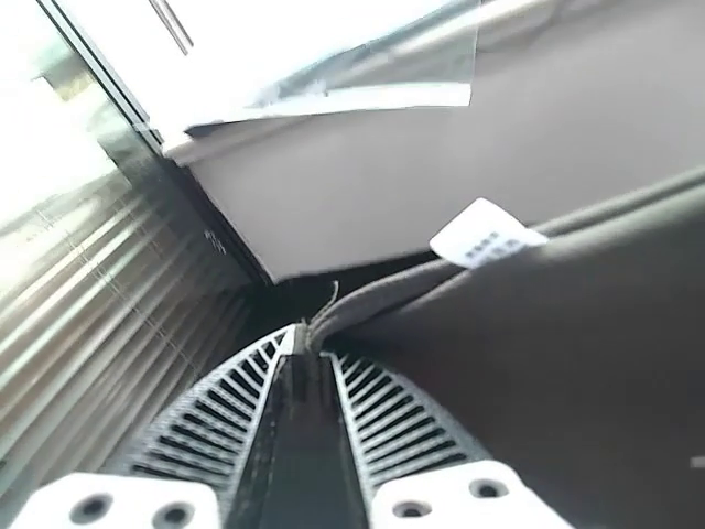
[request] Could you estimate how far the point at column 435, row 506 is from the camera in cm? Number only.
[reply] 7.2
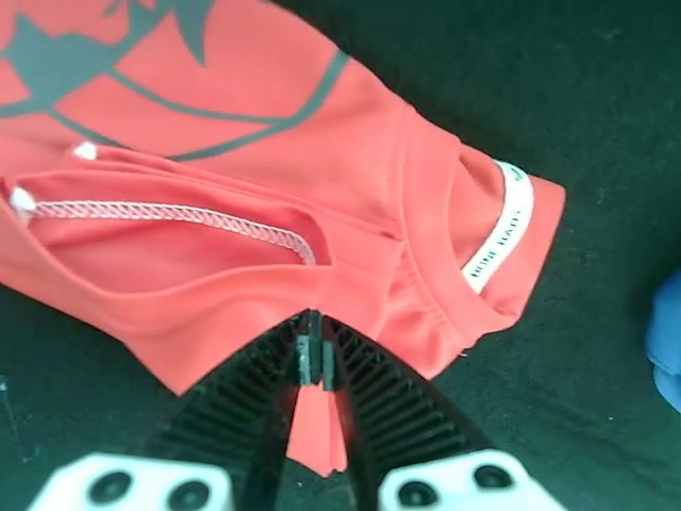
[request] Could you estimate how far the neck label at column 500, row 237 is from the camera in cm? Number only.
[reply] 15.3
